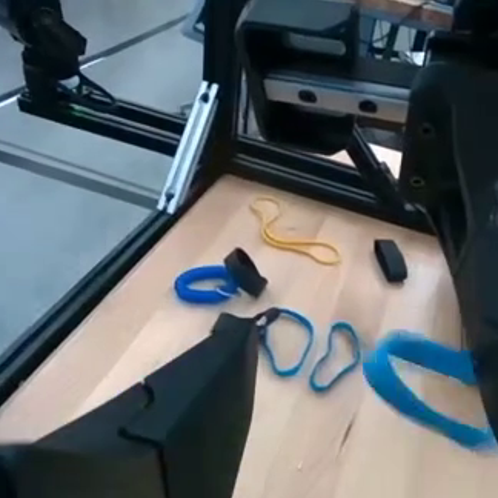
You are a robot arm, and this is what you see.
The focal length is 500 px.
- Sideways move to line up with the blue strip at pixel (219, 295), please.
(a) left 4 inches (b) right 4 inches
- a
- please estimate depth for the blue strip at pixel (219, 295)
(a) 6 inches (b) 31 inches (c) 18 inches (d) 10 inches
- c
